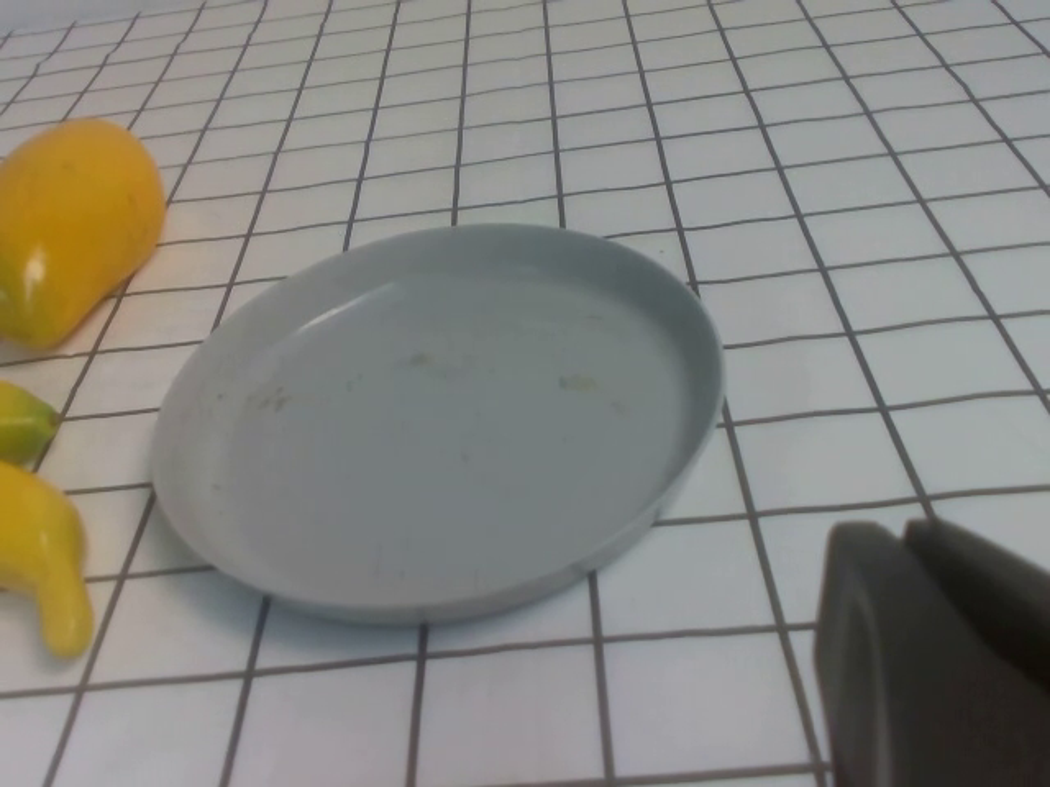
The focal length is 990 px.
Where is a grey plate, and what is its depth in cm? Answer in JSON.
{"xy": [438, 425], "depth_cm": 36.2}
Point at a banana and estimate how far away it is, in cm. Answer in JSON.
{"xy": [27, 418], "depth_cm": 36.9}
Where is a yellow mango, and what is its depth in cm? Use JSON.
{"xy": [82, 192], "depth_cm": 43.8}
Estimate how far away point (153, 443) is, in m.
0.35
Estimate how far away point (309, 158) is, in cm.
56.2
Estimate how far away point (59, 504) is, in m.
0.33
